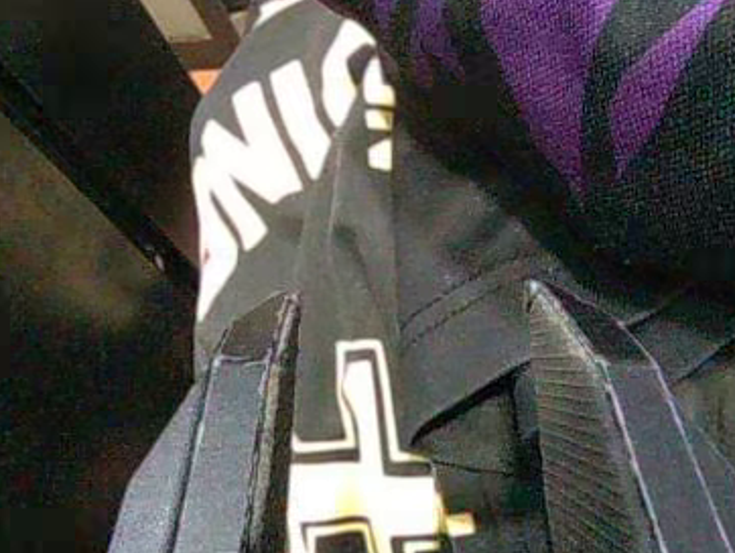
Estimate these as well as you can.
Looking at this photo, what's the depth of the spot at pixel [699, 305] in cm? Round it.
14
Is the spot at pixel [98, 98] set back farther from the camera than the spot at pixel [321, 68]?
Yes.
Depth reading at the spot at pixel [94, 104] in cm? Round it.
30
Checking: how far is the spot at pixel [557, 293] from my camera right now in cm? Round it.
10
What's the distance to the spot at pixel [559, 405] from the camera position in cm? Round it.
10
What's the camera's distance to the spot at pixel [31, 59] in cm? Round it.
27
